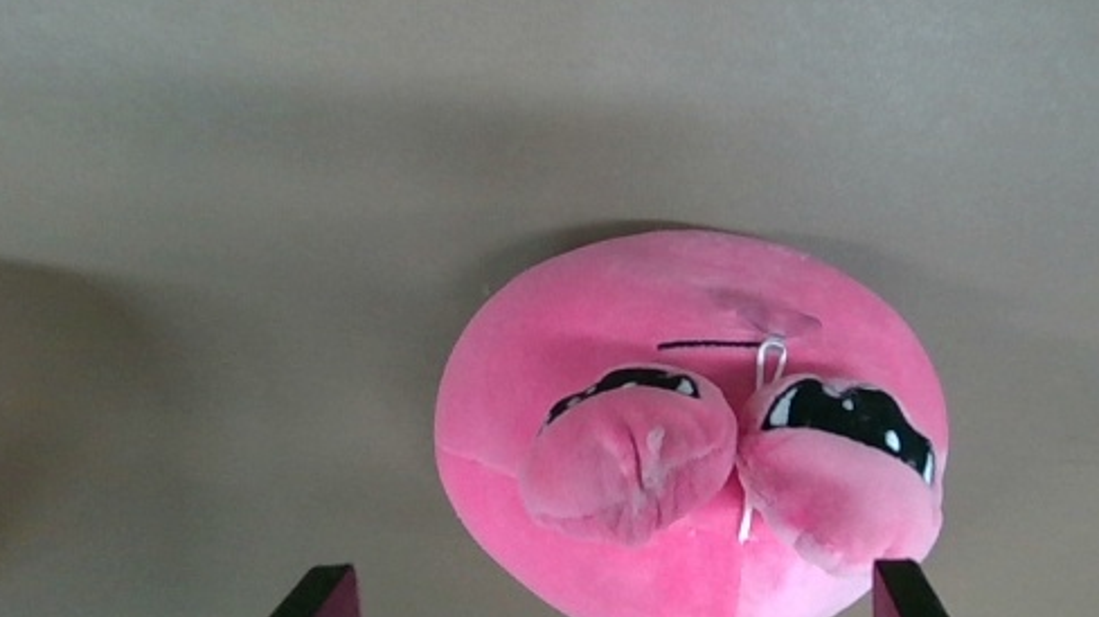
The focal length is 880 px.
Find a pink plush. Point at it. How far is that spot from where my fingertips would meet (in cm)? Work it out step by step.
Where the fingertips would meet: at (616, 577), depth: about 16.4 cm
Pink plush: at (701, 451), depth: about 20.5 cm
Forward = object depth - fingertip depth = 20.5 - 16.4 = 4.1 cm
Right of the fingertips: about 1.7 cm
Down from the fingertips: about -1.5 cm
Distance = sqrt(forward^2 + right^2 + down^2) = sqrt(4.1^2 + 1.7^2 + (-1.5)^2) = 4.7 cm
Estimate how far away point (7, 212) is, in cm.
38.6
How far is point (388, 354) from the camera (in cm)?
39.4
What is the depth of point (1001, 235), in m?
0.376
